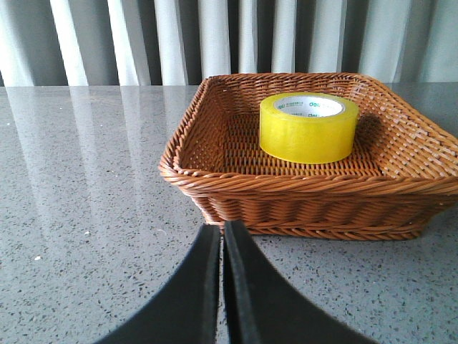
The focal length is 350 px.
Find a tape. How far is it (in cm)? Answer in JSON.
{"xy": [305, 127], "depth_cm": 37.5}
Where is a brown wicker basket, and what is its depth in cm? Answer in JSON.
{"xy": [382, 193], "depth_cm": 23.8}
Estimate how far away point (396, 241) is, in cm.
28.8
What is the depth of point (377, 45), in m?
0.718
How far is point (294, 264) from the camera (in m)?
0.267
